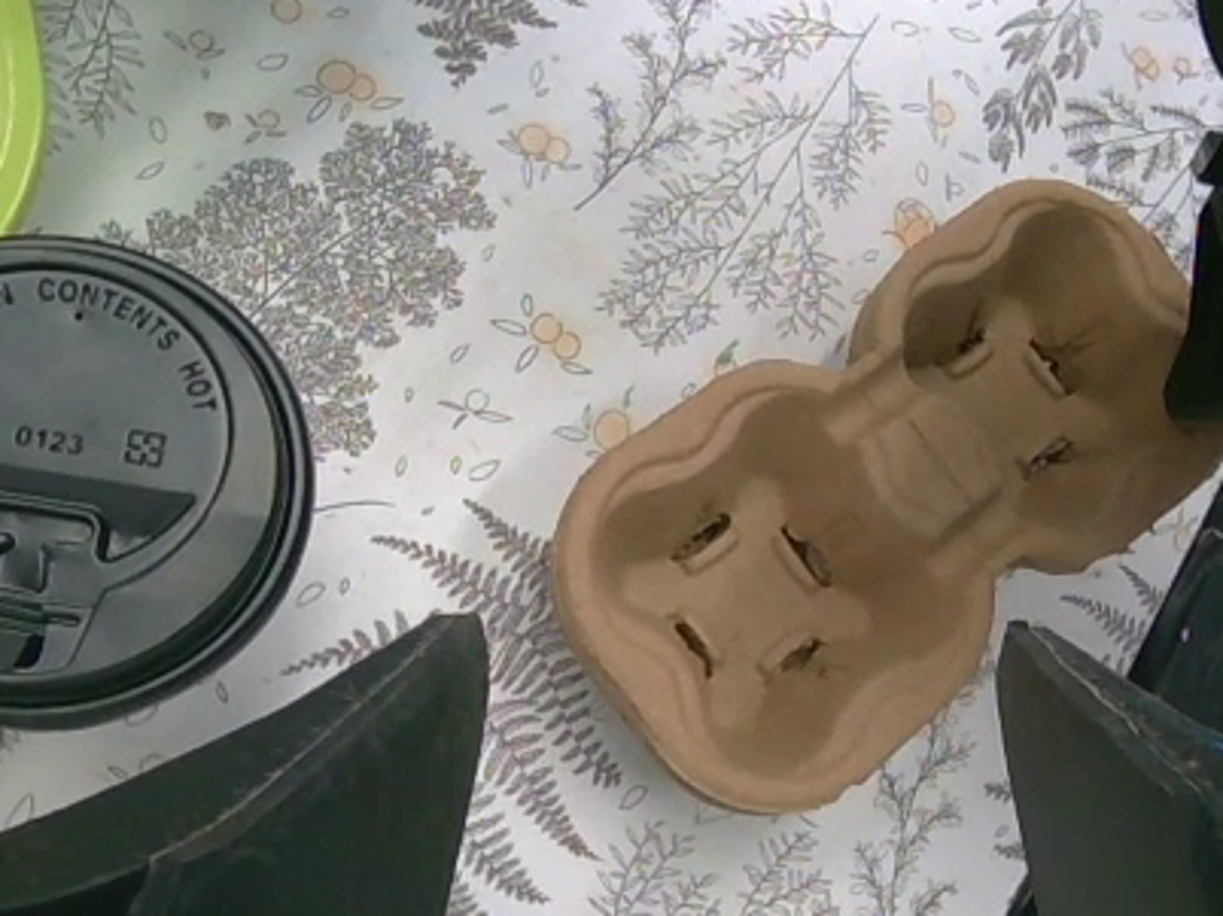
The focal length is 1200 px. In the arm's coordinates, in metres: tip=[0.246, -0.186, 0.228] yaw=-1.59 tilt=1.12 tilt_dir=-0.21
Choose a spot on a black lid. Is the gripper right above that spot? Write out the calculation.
Black lid: pixel (56, 445)
Where the gripper would land: (482, 703)
Error right in the image ≈ -0.095 m
Error up in the image ≈ 0.038 m
Image right, in the arm's axes = (cos(yaw), sin(yaw)) = (cos(-1.59), sin(-1.59)) = (-0.019, -1.000)
Image up, in the arm's axes = (-sin(yaw), cos(yaw)) = (1.000, -0.019)
Move = error right × image right + error up × image up = -0.095 × (-0.019, -1.000) + 0.038 × (1.000, -0.019) = (0.040, 0.094) m
Goal = tip + move = (0.246, -0.186) + (0.040, 0.094) = (0.286, -0.092) m
Distance to move = √(0.040² + 0.094²) = 0.102 m
Lined up (within 0.02 m)? 0.102 ≥ 0.02, so no
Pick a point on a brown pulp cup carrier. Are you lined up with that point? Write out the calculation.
Brown pulp cup carrier: pixel (786, 555)
Where the gripper would land: (482, 703)
Error right in the image ≈ 0.082 m
Error up in the image ≈ 0.045 m
Image right, in the arm's axes = (cos(yaw), sin(yaw)) = (cos(-1.59), sin(-1.59)) = (-0.019, -1.000)
Image up, in the arm's axes = (-sin(yaw), cos(yaw)) = (1.000, -0.019)
Move = error right × image right + error up × image up = 0.082 × (-0.019, -1.000) + 0.045 × (1.000, -0.019) = (0.043, -0.083) m
Goal = tip + move = (0.246, -0.186) + (0.043, -0.083) = (0.289, -0.269) m
Distance to move = √(0.043² + (-0.083)²) = 0.093 m
Lined up (within 0.02 m)? 0.093 ≥ 0.02, so no
